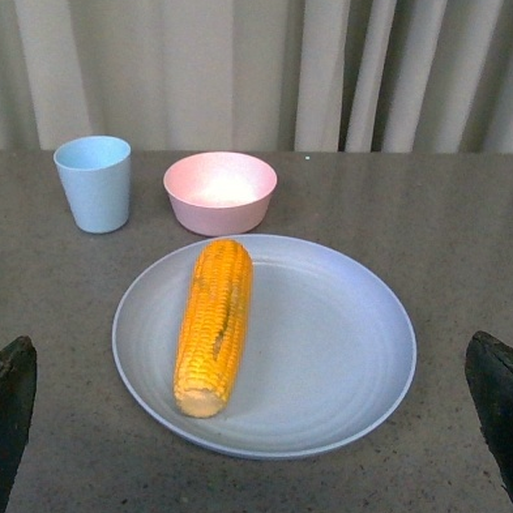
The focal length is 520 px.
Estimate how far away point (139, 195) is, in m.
0.625
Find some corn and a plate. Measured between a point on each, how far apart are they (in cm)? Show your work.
Corn: at (213, 326), depth ≈ 36.5 cm
Plate: at (326, 370), depth ≈ 38.8 cm
Offset across the image ≈ 9.3 cm
Depth offset = 38.8 − 36.5 = 2.3 cm
Straight-line distance = √(offset across the image² + depth offset²) = √(9.3² + 2.3²) = 9.6 cm
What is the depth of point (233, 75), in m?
0.655
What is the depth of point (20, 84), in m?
0.720
